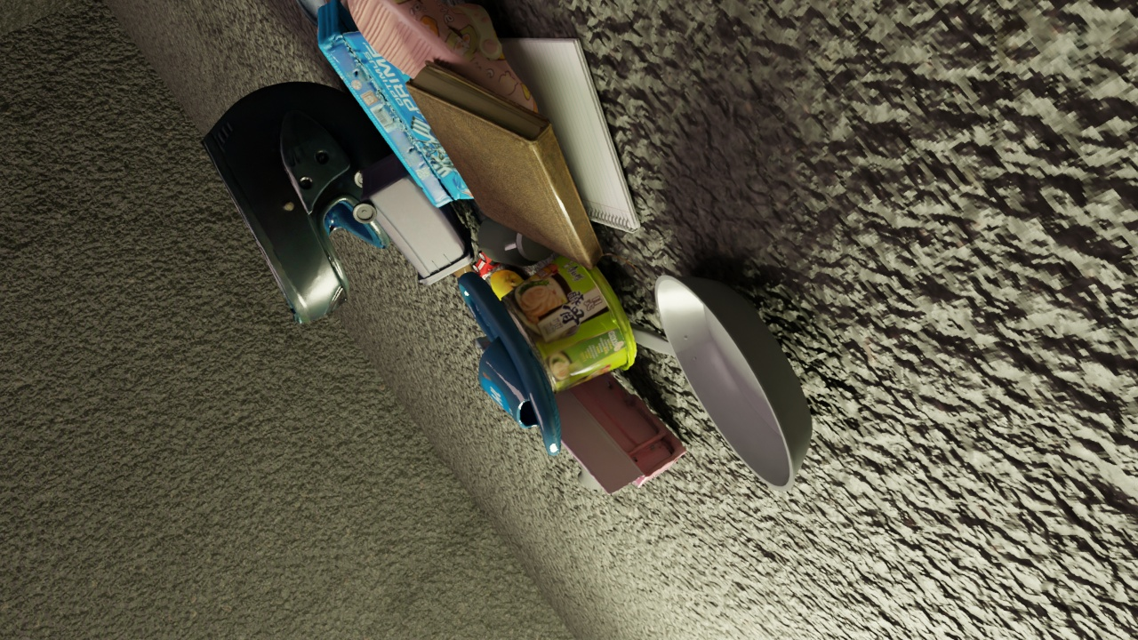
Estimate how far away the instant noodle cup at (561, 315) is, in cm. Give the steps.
Opposite edges: (557, 256), (623, 370)
Actual span parallel to the image plane ≈ 13.9 cm
Span in the image = √((623 − 557)² + (370 − 256)²) = 132 px
Focal length ≈ 820 px
Depth = focal length × actual span / span in the image = 820 × 13.9 / 132 = 86.3 cm
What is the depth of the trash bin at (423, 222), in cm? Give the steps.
Opposite edges: (373, 163), (455, 273)
Actual span parallel to the image plane ≈ 17.9 cm
Span in the image = √((455 − 373)² + (273 − 163)²) = 137 px
Depth = focal length × actual span / span in the image = 820 × 17.9 / 137 = 107.1 cm
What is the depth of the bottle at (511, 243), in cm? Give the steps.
Opposite edges: (480, 223), (550, 257)
Actual span parallel to the image plane ≈ 8.8 cm
Span in the image = √((550 − 480)² + (257 − 223)²) = 78 px
Depth = focal length × actual span / span in the image = 820 × 8.8 / 78 = 92.5 cm
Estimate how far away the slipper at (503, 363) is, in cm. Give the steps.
Opposite edges: (457, 277), (558, 453)
Actual span parallel to the image plane ≈ 20.5 cm
Span in the image = √((558 − 457)² + (453 − 277)²) = 203 px
Depth = focal length × actual span / span in the image = 820 × 20.5 / 203 = 82.8 cm
